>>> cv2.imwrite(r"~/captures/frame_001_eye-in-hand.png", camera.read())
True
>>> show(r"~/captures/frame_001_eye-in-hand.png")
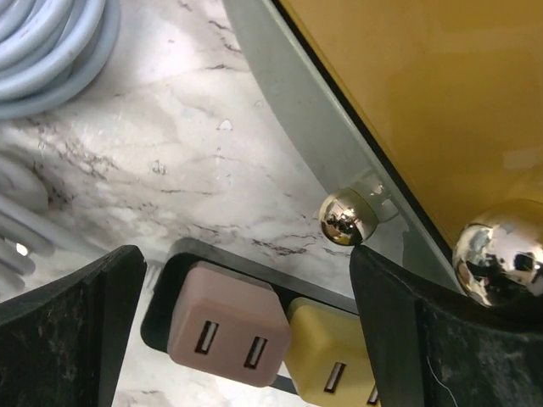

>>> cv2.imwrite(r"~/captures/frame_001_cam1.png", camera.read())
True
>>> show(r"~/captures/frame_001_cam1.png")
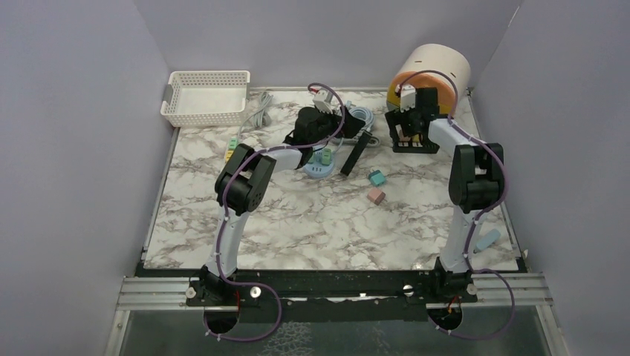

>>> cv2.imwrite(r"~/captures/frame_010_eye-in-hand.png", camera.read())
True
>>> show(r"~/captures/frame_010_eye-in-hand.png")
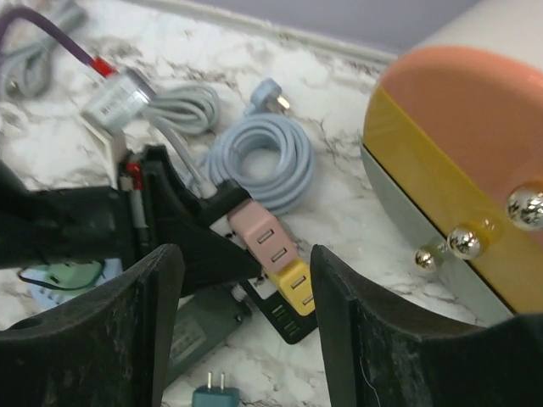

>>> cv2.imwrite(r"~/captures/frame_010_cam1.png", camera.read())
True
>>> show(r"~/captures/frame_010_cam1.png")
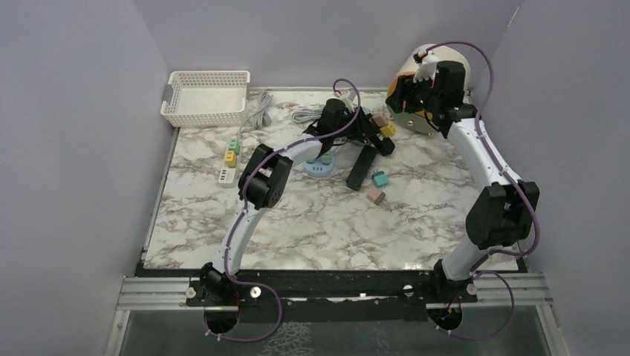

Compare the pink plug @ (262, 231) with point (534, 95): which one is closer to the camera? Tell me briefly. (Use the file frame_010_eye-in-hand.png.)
point (534, 95)
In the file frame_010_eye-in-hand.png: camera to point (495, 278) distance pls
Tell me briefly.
Its depth is about 251 millimetres.
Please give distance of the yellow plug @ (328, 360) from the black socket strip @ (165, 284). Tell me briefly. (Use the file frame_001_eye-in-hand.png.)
roughly 76 millimetres
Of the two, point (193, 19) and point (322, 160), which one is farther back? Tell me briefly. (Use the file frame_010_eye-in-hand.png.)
It would be point (193, 19).
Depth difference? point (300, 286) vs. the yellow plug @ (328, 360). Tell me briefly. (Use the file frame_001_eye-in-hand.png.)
Point (300, 286) sits 66 millimetres further back.
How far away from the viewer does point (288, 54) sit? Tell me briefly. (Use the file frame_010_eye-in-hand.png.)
About 454 millimetres from the camera.
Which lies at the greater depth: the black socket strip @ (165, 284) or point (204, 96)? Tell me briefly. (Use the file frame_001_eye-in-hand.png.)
Point (204, 96) sits farther back.
